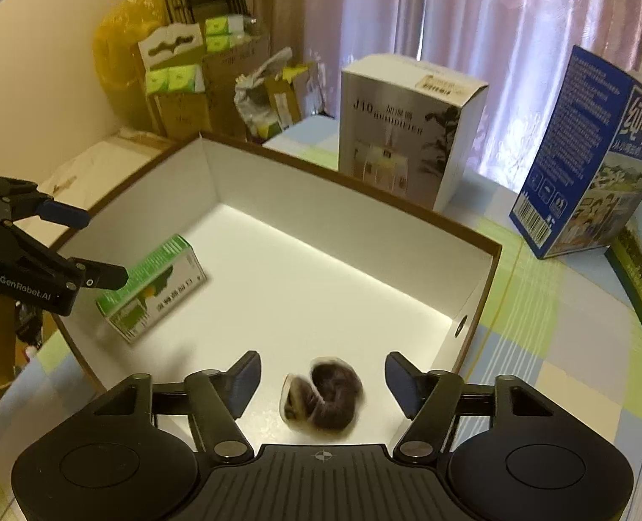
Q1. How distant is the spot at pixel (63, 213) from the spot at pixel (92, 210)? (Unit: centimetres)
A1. 4.6 cm.

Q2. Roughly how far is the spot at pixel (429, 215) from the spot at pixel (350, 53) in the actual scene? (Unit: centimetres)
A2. 139.1 cm.

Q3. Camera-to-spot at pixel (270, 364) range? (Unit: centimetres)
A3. 28.0 cm.

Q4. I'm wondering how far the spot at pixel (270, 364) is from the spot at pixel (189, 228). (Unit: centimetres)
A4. 22.0 cm.

